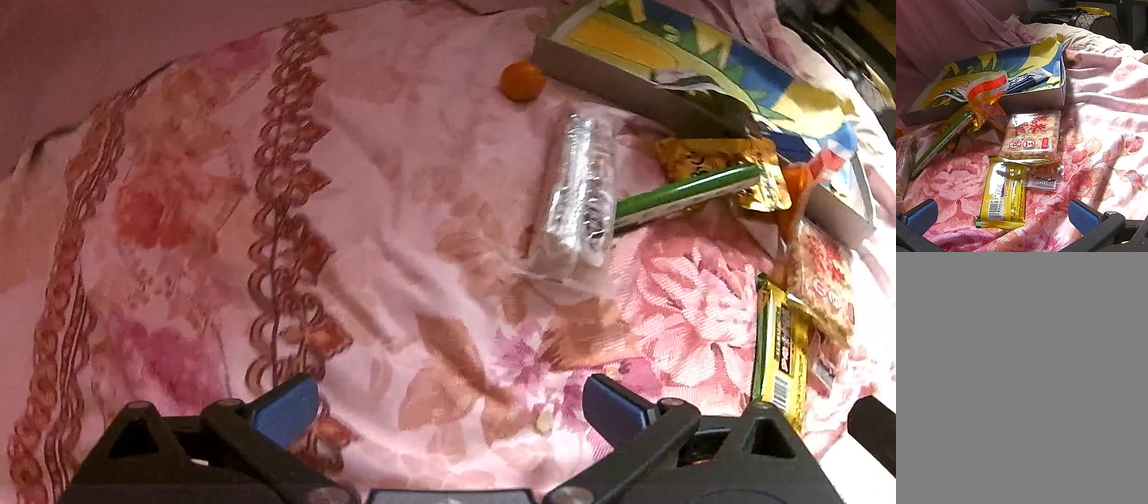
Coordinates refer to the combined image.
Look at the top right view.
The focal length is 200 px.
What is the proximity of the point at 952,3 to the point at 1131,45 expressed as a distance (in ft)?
2.244

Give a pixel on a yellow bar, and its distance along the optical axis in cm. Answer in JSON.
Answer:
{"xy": [1005, 196], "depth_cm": 23.5}

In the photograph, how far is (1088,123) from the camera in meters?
0.324

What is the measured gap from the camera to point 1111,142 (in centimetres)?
26.2

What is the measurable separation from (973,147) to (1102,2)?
80.8 centimetres

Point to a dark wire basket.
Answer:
(1082,20)

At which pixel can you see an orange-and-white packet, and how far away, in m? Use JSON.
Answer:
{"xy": [987, 88], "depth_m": 0.286}

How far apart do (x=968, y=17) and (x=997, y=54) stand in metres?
0.172

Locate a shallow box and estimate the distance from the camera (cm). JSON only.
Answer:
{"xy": [1028, 99], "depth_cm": 32.8}

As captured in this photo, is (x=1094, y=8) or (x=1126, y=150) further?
(x=1094, y=8)

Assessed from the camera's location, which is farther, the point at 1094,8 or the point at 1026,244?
the point at 1094,8

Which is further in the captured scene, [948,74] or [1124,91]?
[948,74]

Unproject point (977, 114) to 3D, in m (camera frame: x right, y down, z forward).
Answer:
(-0.069, -0.018, 0.313)

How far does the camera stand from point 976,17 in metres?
0.565

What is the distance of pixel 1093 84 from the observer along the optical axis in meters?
0.389

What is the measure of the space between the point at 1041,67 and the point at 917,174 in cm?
35.5

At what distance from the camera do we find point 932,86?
0.529 meters

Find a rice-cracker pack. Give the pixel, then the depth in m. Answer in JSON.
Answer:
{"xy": [1032, 136], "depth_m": 0.283}

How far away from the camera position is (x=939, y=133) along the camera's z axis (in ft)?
1.149

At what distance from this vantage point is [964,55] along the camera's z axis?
0.631 m

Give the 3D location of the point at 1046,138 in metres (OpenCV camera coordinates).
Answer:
(0.033, 0.016, 0.269)

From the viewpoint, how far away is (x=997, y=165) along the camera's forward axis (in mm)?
275
